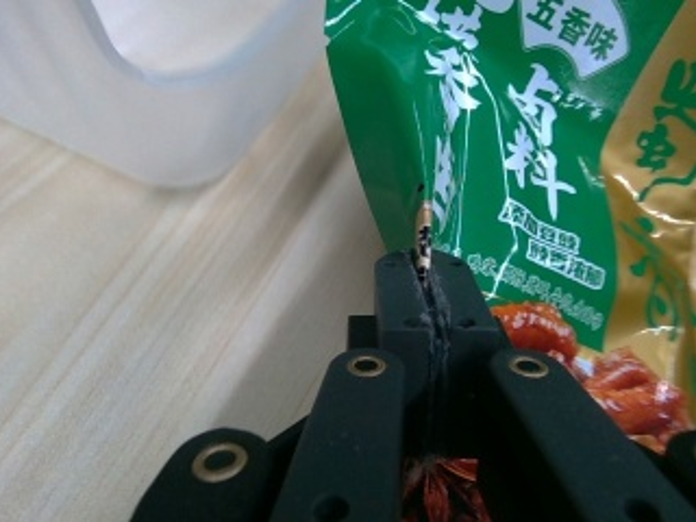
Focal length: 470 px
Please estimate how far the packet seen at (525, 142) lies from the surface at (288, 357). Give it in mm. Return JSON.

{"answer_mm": 102}

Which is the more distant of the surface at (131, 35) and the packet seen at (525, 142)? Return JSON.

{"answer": "surface at (131, 35)"}

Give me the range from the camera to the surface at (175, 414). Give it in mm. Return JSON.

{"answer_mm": 123}

